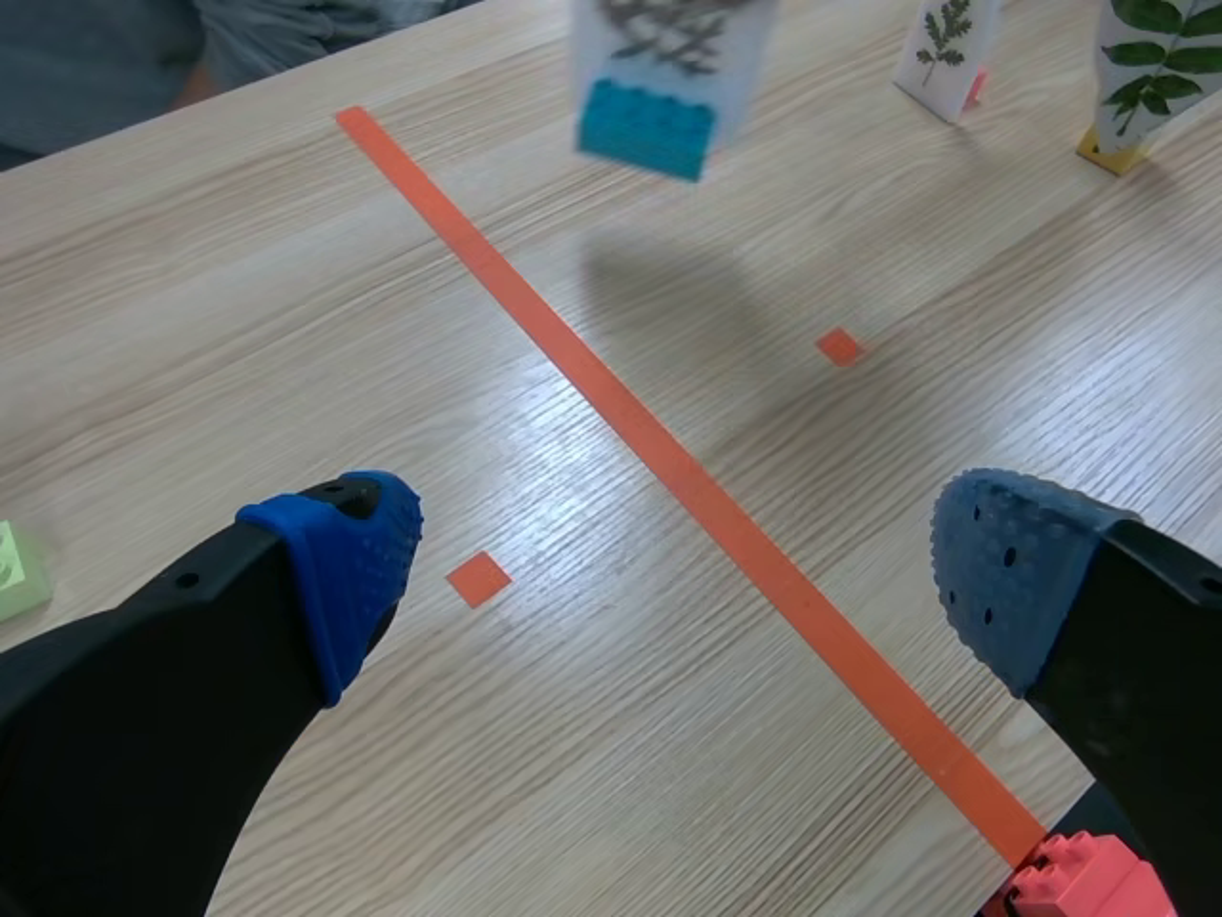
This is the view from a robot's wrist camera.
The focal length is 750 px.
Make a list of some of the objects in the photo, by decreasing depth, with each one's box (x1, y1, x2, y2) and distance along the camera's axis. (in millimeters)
white card with leaf: [894, 0, 1002, 122], 465 mm
yellow toy block: [1077, 126, 1146, 176], 460 mm
white card with leaf: [1096, 0, 1222, 155], 414 mm
orange tape square: [817, 329, 863, 367], 390 mm
blue toy block: [579, 78, 716, 181], 356 mm
white card with leaf: [571, 0, 779, 143], 338 mm
orange tape square: [447, 552, 512, 609], 318 mm
orange tape strip: [336, 107, 1046, 867], 305 mm
light green toy block: [0, 520, 52, 621], 296 mm

